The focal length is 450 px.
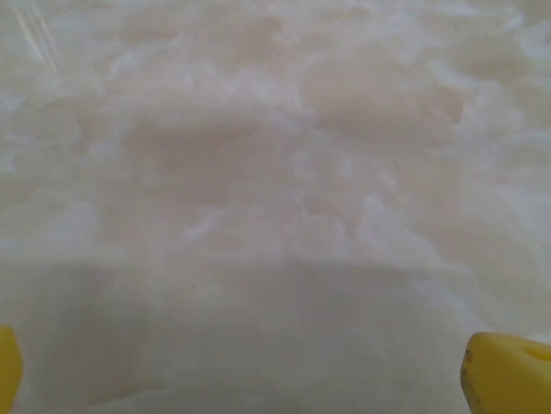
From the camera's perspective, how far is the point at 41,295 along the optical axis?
0.487 feet

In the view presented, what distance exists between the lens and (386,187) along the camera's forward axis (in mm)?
178

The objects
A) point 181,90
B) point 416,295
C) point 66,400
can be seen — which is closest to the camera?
point 66,400

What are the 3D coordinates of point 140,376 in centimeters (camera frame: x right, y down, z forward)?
(-4.1, 5.2, 13.6)

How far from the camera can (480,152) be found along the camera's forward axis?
7.45 inches

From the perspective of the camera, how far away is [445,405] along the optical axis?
13.5 centimetres

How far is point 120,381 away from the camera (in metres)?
0.135

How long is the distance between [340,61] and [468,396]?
6.50 inches

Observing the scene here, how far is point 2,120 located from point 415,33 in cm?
20.7

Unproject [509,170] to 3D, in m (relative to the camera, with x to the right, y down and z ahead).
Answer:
(0.092, -0.015, 0.184)

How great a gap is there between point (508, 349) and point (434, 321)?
6.6 centimetres

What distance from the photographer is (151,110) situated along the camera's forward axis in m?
0.199

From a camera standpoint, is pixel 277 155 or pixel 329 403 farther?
pixel 277 155

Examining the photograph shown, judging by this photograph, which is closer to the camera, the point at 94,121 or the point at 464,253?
the point at 464,253

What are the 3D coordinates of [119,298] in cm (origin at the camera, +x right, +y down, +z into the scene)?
(-5.3, 3.1, 14.9)

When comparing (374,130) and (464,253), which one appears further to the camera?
(374,130)

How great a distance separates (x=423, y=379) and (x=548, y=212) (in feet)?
0.270

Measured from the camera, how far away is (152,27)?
0.766ft

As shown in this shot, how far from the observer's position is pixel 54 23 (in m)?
0.236

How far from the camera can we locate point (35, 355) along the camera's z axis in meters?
0.138

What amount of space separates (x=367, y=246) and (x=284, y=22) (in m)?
0.138

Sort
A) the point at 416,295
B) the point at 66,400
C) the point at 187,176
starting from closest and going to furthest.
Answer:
1. the point at 66,400
2. the point at 416,295
3. the point at 187,176

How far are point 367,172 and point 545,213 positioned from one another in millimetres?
66
